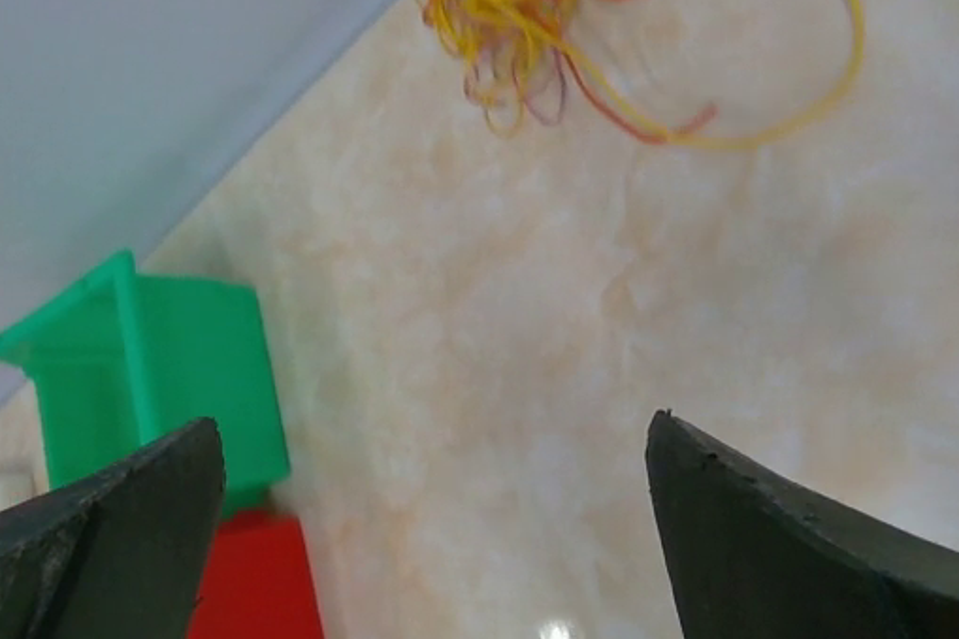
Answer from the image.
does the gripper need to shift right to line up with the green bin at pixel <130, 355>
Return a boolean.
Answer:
False
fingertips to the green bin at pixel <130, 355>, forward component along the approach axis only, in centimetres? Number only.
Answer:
11.4
